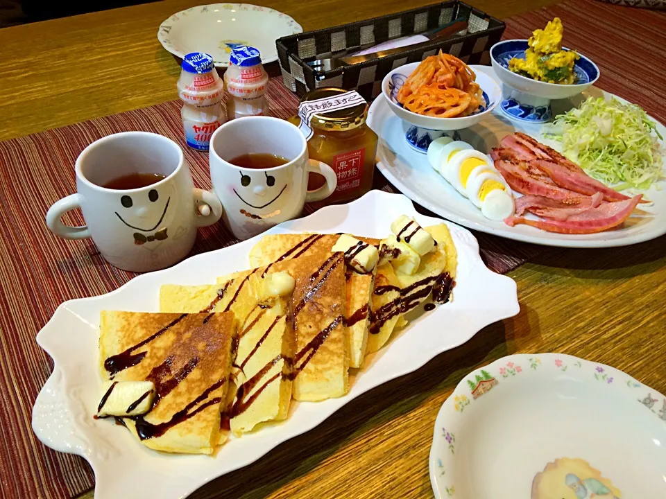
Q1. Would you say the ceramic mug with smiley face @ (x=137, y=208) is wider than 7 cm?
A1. yes

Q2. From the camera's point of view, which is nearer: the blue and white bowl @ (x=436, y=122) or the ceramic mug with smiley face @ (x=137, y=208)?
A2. the ceramic mug with smiley face

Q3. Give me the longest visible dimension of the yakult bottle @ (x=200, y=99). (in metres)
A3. ~0.077 m

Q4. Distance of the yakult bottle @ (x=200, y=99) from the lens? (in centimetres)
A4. ~52.3 cm

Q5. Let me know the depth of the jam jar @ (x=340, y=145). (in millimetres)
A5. ~488 mm

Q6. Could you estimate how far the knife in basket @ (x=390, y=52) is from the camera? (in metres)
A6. ~0.616 m

